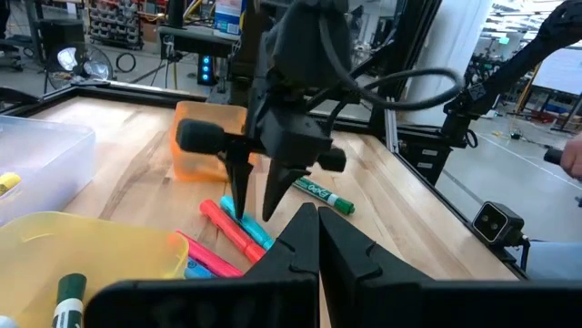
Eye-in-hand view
distance from camera to point x=504, y=251? Tell me briefly.

Around 0.396 meters.

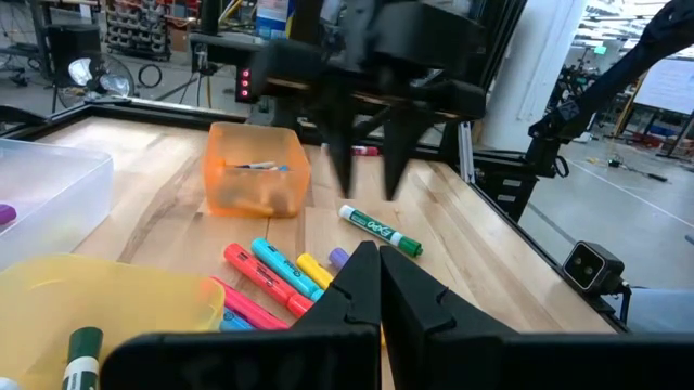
distance from camera to point x=136, y=47? Tell me briefly.

Around 3.677 meters.

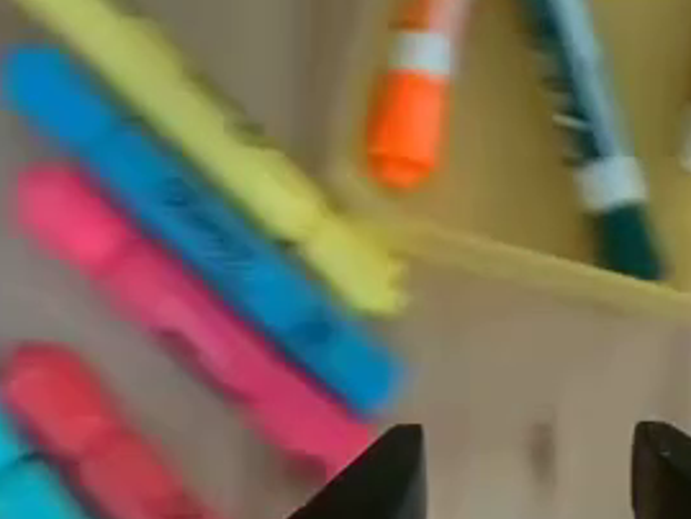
distance from camera to point x=345, y=111? Tell me briefly.

Around 0.234 meters.

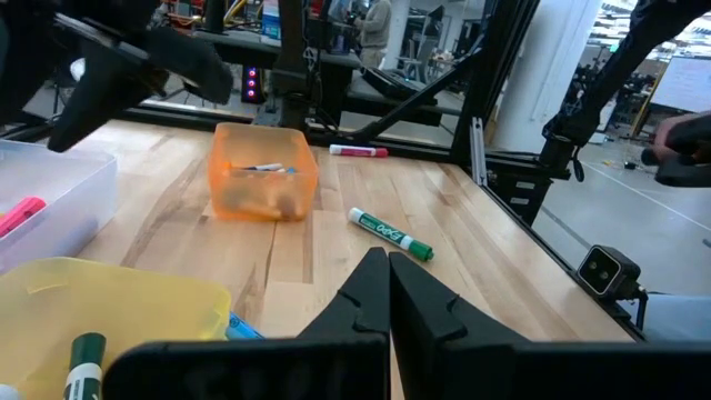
distance from camera to point x=630, y=321? Tell me briefly.

Around 0.377 meters.

